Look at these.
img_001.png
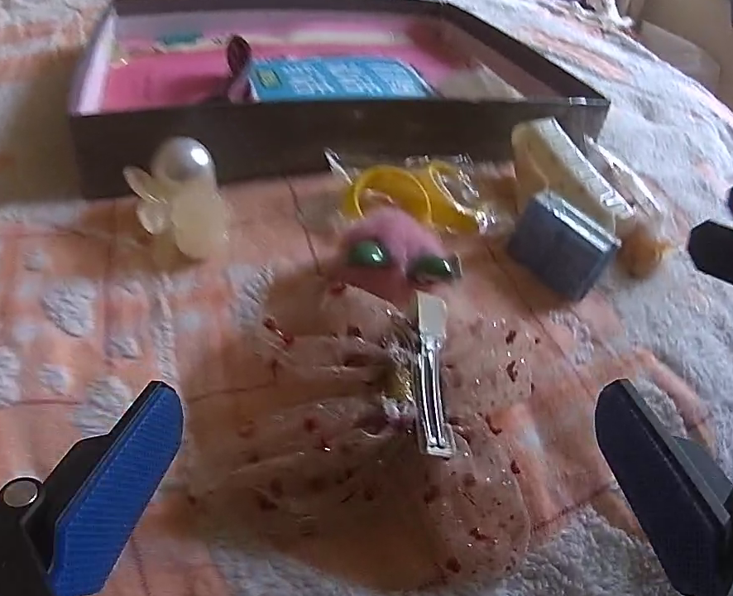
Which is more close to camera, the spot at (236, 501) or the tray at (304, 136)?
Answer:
the spot at (236, 501)
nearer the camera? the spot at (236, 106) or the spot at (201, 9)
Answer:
the spot at (236, 106)
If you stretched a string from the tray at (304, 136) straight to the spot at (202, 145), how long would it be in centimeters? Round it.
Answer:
~4 centimeters
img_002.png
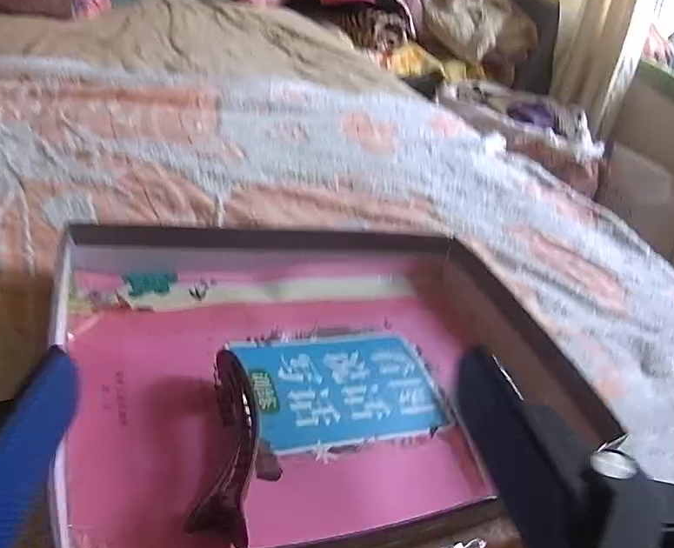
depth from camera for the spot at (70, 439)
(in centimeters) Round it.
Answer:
~23 centimeters
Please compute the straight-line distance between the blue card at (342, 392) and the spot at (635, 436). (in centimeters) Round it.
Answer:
~22 centimeters
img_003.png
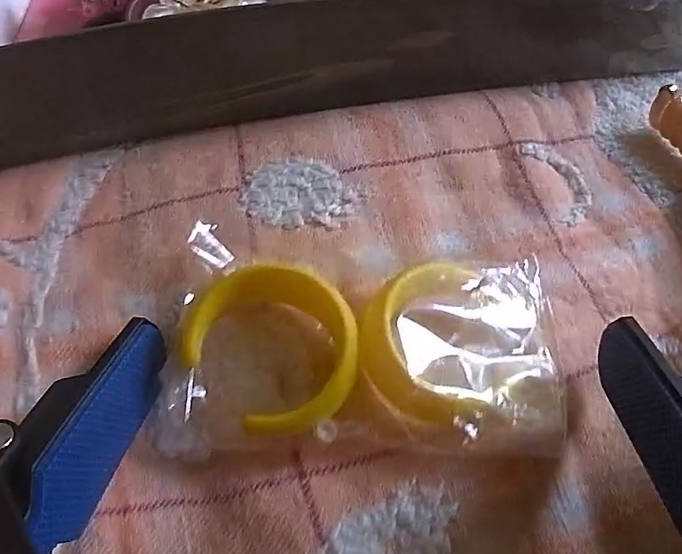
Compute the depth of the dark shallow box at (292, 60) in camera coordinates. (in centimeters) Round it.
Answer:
~14 centimeters
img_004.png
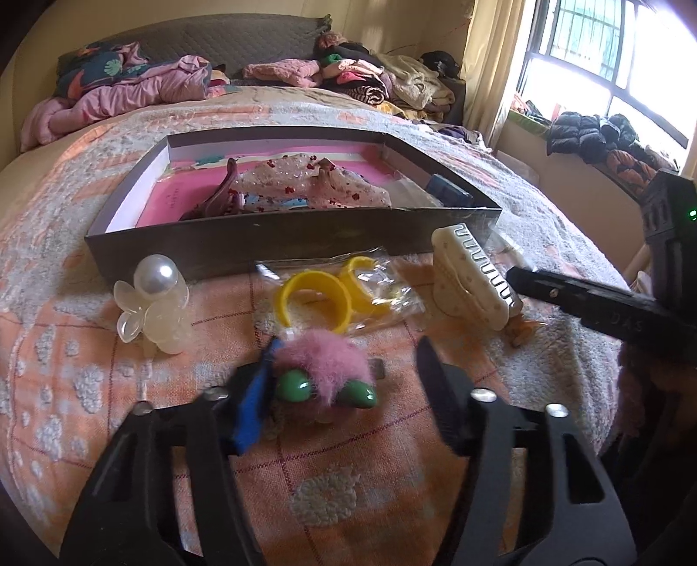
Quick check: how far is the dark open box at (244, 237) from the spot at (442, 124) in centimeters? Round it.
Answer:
~169 centimeters
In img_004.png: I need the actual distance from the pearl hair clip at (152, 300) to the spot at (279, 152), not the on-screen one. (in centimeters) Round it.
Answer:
~26 centimeters
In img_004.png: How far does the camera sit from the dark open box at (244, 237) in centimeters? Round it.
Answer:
~13 centimeters
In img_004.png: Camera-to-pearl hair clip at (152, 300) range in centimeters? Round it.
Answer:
~10 centimeters
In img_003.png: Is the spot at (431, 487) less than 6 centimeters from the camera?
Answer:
no
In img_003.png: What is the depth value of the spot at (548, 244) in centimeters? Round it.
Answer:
~14 centimeters
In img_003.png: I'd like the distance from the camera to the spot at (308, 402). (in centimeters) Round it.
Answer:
~10 centimeters
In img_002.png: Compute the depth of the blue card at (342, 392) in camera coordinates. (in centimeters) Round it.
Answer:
~30 centimeters
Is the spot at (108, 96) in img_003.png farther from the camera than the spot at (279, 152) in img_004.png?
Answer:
no
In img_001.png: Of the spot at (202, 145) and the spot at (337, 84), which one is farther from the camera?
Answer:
the spot at (337, 84)
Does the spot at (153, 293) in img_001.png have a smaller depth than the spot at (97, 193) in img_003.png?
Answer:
no
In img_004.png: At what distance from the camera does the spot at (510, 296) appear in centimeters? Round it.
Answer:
~14 centimeters
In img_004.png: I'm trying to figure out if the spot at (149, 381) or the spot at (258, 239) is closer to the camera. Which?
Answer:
the spot at (149, 381)
